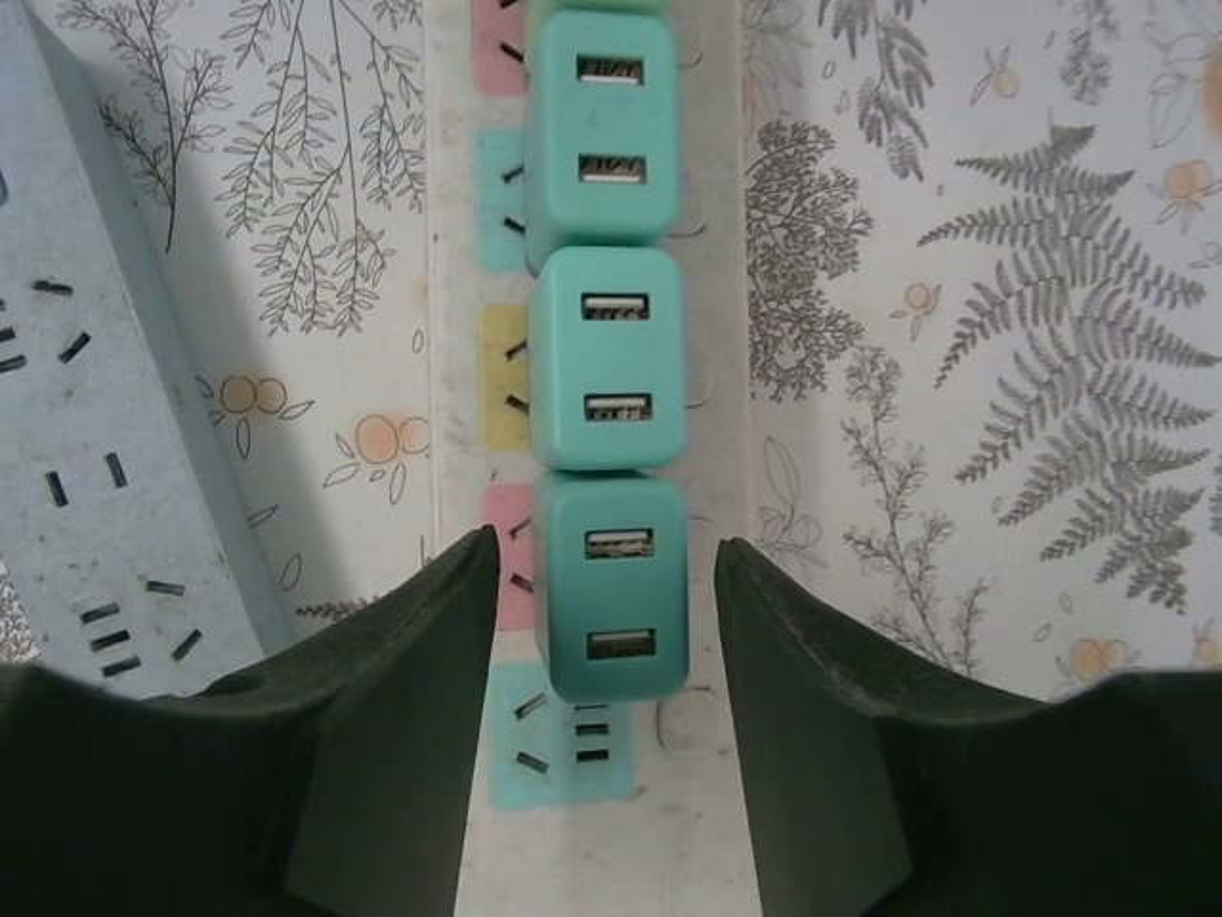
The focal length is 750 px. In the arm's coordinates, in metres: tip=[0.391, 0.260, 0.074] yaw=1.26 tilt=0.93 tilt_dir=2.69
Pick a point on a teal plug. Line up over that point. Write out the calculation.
Teal plug: pixel (608, 530)
Where the gripper would land: (606, 552)
Gap right in the picture ≈ -0.002 m
Gap up in the picture ≈ 0.006 m
Picture right, in the arm's axes = (cos(yaw), sin(yaw)) = (cos(1.26), sin(1.26)) = (0.306, 0.952)
Picture up, in the arm's axes = (-sin(yaw), cos(yaw)) = (-0.952, 0.306)
Move = gap right × picture right + gap up × picture up = -0.002 × (0.306, 0.952) + 0.006 × (-0.952, 0.306) = (-0.006, 0.000) m
New position = tip + move = (0.391, 0.260) + (-0.006, 0.000) = (0.385, 0.260) m
Length of the move = √((-0.006)² + 0.000²) = 0.006 m
Lined up before the move (within 0.02 m)? 0.006 < 0.02, so yes
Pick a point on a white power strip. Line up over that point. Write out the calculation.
White power strip: pixel (134, 562)
Where the gripper would land: (606, 552)
Gap right in the picture ≈ -0.100 m
Gap up in the picture ≈ -0.004 m
Picture right, in the arm's axes = (cos(yaw), sin(yaw)) = (cos(1.26), sin(1.26)) = (0.306, 0.952)
Picture up, in the arm's axes = (-sin(yaw), cos(yaw)) = (-0.952, 0.306)
Move = gap right × picture right + gap up × picture up = -0.100 × (0.306, 0.952) + (-0.004) × (-0.952, 0.306) = (-0.027, -0.096) m
New position = tip + move = (0.391, 0.260) + (-0.027, -0.096) = (0.364, 0.164) m
Length of the move = √((-0.027)² + (-0.096)²) = 0.100 m
Lined up before the move (within 0.02 m)? 0.100 ≥ 0.02, so no
